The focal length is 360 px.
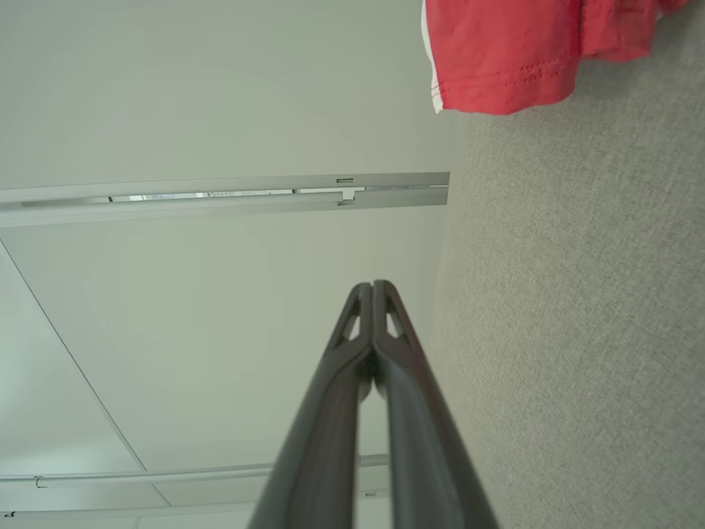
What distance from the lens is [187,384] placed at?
3.419 feet

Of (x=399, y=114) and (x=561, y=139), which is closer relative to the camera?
(x=561, y=139)

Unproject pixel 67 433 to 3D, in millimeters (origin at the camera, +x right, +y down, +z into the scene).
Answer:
(-868, 514, 1092)

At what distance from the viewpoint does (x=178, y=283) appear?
867 millimetres

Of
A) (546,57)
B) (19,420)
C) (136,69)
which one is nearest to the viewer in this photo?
(546,57)

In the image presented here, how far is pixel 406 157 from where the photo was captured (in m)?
0.740

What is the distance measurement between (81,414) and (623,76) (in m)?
1.382

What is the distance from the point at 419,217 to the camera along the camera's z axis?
2.634 ft

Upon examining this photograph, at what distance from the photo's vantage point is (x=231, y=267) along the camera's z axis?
849 millimetres

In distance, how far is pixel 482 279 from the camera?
0.313 meters

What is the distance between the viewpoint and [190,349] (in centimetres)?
97.3

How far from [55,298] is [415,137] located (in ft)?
3.030

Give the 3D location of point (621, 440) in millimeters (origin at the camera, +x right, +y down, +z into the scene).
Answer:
(127, 83, 164)

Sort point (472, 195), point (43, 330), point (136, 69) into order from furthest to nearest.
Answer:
point (43, 330) > point (136, 69) > point (472, 195)

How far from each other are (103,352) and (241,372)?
36.0cm

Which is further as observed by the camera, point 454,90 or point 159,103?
point 159,103

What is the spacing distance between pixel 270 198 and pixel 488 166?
552 mm

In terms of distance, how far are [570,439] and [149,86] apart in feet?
2.585

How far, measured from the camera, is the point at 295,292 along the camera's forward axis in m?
0.894

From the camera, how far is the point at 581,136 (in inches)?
7.15

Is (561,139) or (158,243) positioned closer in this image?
(561,139)

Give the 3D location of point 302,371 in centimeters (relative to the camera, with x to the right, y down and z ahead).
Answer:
(-13.9, 30.5, 103.6)

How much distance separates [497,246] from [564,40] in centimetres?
16.7
